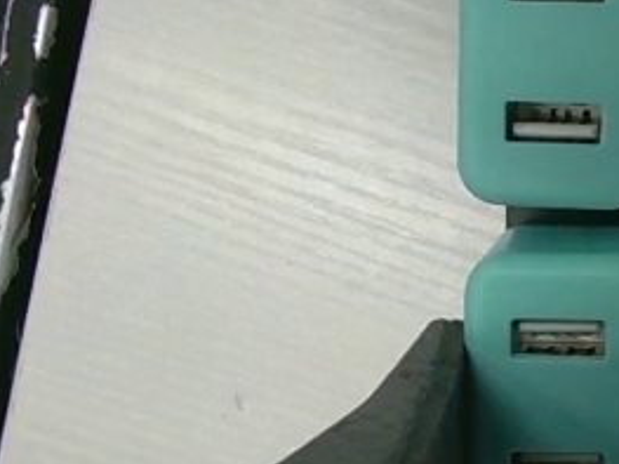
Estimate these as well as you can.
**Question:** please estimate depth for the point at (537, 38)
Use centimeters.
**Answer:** It's about 13 cm away.

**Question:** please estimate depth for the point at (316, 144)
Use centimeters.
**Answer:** It's about 22 cm away.

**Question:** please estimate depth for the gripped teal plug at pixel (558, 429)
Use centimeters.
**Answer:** It's about 13 cm away.

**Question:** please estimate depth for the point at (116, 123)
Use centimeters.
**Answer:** It's about 23 cm away.

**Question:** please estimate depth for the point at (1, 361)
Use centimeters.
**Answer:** It's about 25 cm away.

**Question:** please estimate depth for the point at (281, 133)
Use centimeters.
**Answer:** It's about 22 cm away.

